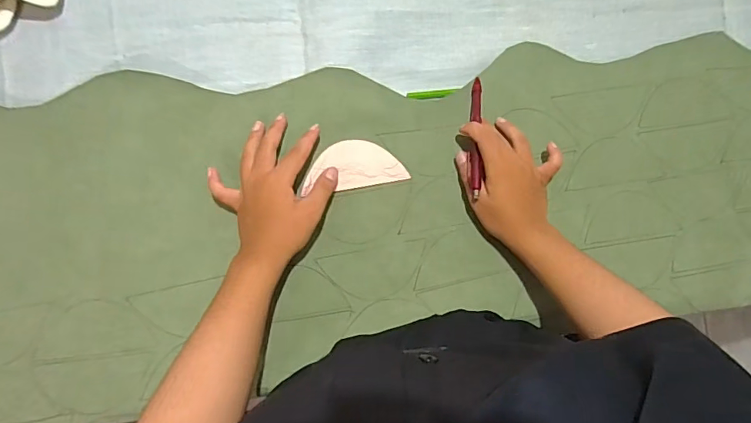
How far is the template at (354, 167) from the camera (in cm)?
51.0
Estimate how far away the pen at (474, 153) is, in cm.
50.5
